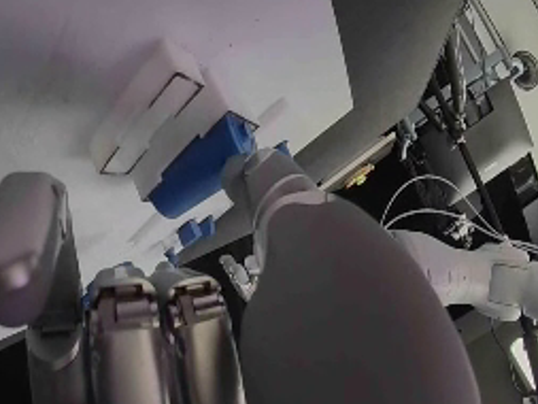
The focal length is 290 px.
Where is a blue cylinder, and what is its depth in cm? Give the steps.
Position in the image: (196, 171)
Edge pixels: (160, 211), (247, 123)
Size in pixels = sqrt((247 - 160)^2 + (211 - 123)^2) = 124 px
Physical size ≈ 6.1 cm
Depth = focal length * physical size / size in pixels = 290 * 6.1 / 124 = 14.3 cm
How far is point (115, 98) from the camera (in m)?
0.105
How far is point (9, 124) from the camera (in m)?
0.076
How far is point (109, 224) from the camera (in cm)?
19.8
